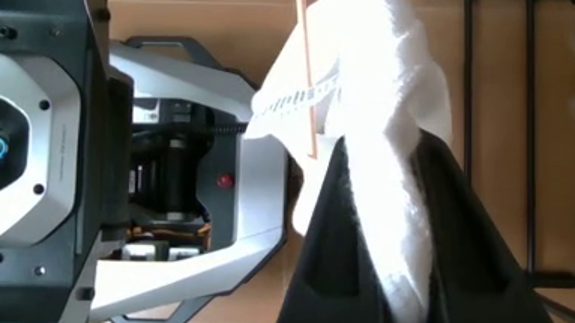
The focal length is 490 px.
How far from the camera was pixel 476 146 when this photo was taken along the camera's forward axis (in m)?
1.14

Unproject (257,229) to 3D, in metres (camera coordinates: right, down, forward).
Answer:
(-0.053, 0.131, 0.953)

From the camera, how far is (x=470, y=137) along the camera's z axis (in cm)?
113.9

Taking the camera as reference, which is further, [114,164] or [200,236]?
[200,236]

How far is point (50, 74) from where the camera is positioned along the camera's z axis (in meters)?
0.38

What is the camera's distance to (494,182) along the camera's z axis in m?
1.13

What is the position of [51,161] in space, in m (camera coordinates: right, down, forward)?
(-0.168, 0.000, 0.373)

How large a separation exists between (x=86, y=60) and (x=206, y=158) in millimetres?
611

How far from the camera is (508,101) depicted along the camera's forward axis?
3.737ft

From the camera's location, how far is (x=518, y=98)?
3.728 feet

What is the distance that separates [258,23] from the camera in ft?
3.93

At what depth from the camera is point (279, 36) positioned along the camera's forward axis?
119.9cm

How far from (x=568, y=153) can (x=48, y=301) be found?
1.15 metres

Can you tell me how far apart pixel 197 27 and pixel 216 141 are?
0.37 m

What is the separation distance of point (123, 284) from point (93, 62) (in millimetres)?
653

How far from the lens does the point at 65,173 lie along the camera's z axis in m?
0.38

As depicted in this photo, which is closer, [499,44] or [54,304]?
[54,304]

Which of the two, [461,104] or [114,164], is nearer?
[114,164]

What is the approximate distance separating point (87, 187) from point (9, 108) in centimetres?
7.7

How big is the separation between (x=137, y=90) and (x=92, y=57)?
0.62 m

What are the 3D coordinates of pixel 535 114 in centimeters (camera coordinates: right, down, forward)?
(61.4, -11.6, 112.4)
